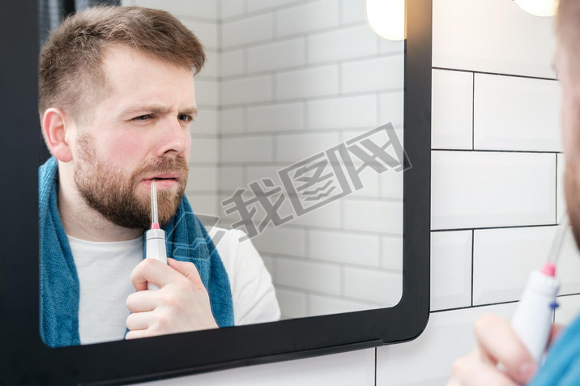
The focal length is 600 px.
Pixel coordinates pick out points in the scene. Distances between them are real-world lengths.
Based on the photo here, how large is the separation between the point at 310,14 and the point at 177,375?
458mm

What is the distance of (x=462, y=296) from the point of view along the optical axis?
2.92ft

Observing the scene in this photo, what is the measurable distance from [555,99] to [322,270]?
501 millimetres

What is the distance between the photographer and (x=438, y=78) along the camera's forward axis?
33.6 inches

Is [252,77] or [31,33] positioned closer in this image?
[31,33]

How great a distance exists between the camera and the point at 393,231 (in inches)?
32.4

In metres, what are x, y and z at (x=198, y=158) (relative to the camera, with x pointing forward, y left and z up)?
(0.66, 0.10, 0.04)

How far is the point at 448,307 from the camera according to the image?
0.88m

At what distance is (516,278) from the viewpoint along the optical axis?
937mm

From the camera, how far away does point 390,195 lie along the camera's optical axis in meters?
0.82

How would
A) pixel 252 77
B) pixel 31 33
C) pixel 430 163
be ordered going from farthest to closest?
1. pixel 430 163
2. pixel 252 77
3. pixel 31 33

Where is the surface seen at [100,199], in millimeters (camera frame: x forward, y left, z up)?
(618, 194, -7)

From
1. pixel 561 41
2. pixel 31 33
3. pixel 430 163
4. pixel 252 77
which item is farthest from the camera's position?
pixel 430 163

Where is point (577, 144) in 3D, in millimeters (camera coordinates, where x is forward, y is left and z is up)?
(471, -224, 38)

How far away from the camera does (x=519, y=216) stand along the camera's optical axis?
94 cm

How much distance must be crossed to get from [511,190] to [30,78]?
0.69 metres

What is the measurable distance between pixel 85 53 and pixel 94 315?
264 millimetres

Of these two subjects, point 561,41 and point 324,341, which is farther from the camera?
point 324,341

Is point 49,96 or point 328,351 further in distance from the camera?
point 328,351

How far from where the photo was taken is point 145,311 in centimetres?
64

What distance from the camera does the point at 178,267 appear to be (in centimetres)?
66

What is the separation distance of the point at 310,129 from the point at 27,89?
0.33 meters

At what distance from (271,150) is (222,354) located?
9.5 inches
